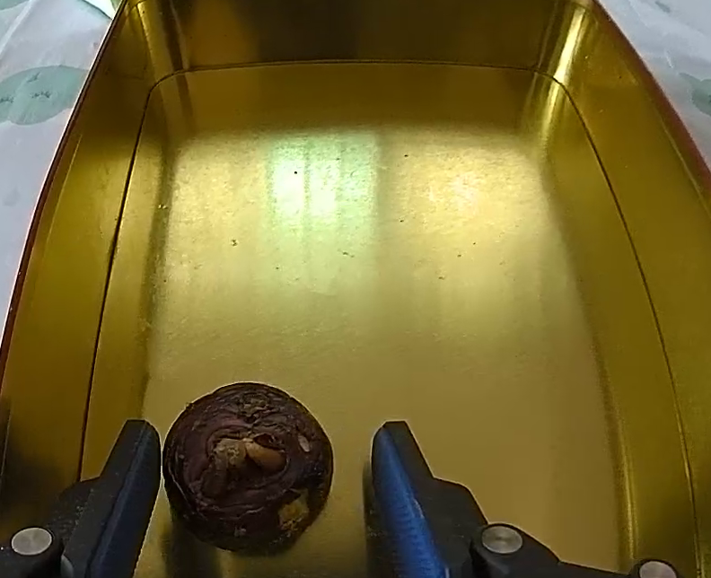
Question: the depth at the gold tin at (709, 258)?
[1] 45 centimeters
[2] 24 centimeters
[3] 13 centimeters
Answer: 3

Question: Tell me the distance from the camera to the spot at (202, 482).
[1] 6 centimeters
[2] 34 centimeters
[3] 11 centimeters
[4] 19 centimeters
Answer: 3

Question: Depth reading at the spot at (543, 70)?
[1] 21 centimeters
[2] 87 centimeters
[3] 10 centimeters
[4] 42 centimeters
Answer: 1

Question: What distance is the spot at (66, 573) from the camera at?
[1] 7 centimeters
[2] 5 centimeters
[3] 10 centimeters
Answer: 1

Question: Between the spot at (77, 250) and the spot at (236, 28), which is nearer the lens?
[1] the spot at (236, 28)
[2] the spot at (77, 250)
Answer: 2

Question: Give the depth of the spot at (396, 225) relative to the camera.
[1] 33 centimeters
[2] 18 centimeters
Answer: 2

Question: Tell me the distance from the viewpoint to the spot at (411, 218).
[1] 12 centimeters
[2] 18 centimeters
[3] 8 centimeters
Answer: 2

